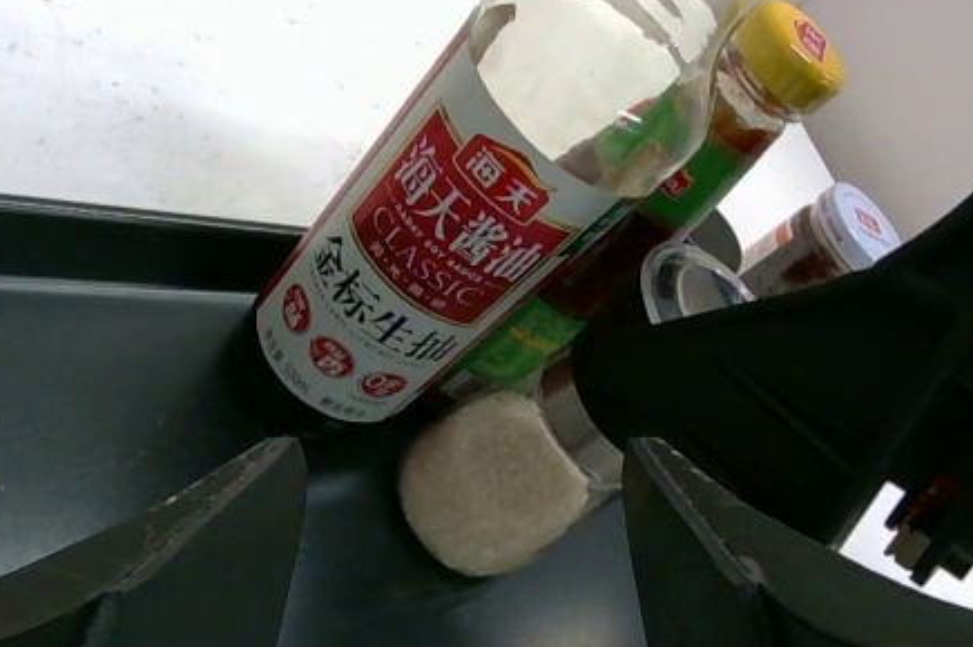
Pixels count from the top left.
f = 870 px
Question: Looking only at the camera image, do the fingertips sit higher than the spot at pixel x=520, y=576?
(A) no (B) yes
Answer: (B) yes

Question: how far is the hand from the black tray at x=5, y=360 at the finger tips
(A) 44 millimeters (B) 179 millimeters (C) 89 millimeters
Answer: (B) 179 millimeters

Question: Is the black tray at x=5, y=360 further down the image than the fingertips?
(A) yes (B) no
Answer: (B) no

